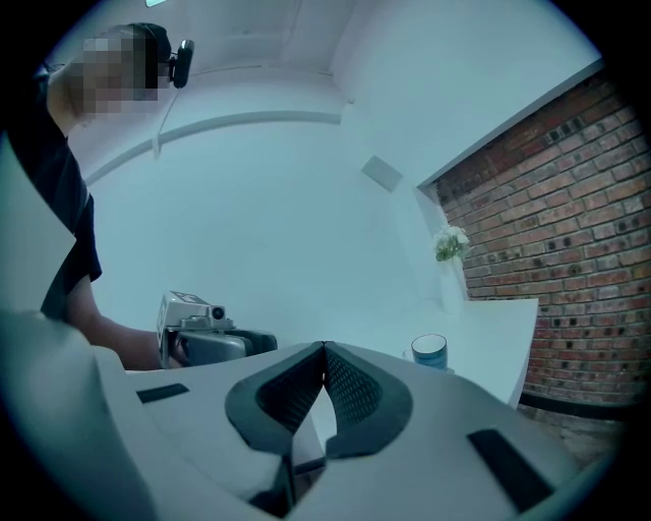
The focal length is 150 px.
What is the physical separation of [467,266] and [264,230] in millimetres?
1078

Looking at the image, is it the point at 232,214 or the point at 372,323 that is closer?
the point at 232,214

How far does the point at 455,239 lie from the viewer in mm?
464

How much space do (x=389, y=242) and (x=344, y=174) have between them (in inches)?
17.76

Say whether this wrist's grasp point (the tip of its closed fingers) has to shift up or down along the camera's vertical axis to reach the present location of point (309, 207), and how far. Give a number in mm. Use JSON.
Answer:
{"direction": "up", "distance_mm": 313}

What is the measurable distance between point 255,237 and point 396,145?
90.7 centimetres

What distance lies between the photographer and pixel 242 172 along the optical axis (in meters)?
0.619

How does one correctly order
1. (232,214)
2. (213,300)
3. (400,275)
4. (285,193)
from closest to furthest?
1. (213,300)
2. (232,214)
3. (285,193)
4. (400,275)

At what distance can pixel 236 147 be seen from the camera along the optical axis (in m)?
0.627

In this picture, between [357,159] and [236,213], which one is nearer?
[236,213]

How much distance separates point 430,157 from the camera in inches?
22.29

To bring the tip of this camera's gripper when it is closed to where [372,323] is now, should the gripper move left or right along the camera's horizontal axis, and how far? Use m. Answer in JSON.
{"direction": "right", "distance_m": 0.230}

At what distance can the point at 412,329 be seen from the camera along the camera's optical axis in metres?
0.553

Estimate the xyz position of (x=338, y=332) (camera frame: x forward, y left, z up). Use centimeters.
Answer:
(63.1, -5.4, -30.0)

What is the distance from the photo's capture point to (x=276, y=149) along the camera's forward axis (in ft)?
2.261

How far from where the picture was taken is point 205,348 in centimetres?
10.8

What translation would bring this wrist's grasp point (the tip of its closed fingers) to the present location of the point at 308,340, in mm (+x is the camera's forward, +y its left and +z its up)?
(482, 63, -264)

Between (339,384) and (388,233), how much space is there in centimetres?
82.2

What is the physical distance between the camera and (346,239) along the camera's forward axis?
715 mm

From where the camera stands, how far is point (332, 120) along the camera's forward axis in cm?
82.4

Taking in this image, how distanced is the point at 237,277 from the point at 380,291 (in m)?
0.647

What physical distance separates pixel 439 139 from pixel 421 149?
110mm

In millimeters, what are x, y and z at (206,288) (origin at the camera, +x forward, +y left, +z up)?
(508, 463, -100)

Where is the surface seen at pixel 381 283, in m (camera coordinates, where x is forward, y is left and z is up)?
(0.735, -0.280, -0.102)

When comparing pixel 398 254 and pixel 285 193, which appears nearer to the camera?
pixel 285 193

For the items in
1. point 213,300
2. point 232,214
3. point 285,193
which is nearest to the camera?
point 213,300

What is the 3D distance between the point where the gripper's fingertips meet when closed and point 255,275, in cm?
54.0
